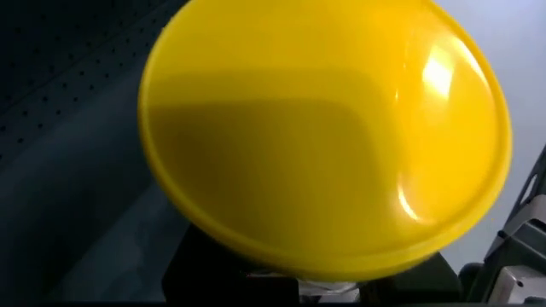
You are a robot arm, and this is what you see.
(1) Distance of the point at <130, 233> from the lens, in centimeters?
Solution: 28.6 cm.
(2) Please report the distance between the lens and the point at <127, 214>. Measure in centimeters.
Solution: 29.5 cm.
(3) The point at <119, 57> vs the point at <44, 98>, which is nearer the lens?
Solution: The point at <44, 98>.
(4) Roughly how far is the point at <127, 214> from the point at <54, 184> in the actual scene, in centimeters?
Solution: 9.4 cm.
